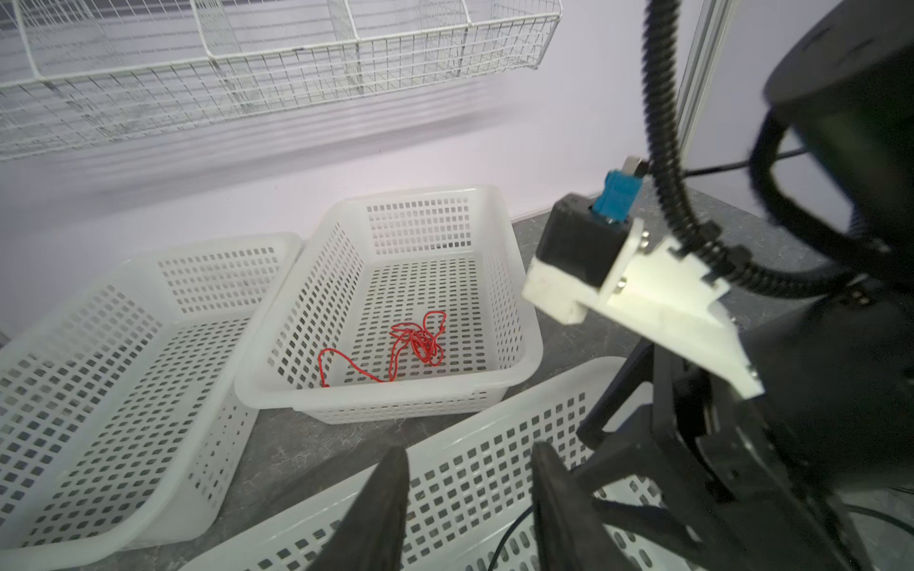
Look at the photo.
Robot, how far forward along the tool axis is the white perforated basket near 471,477 from your fingertips? Use cm. No need to be exact. Just the number.
9

How should I move — left/right, up/down — so the gripper aims at the white perforated basket near 471,477? Use cm. No need to be exact. Just the number. Count right and down as positive.
[1, 13]

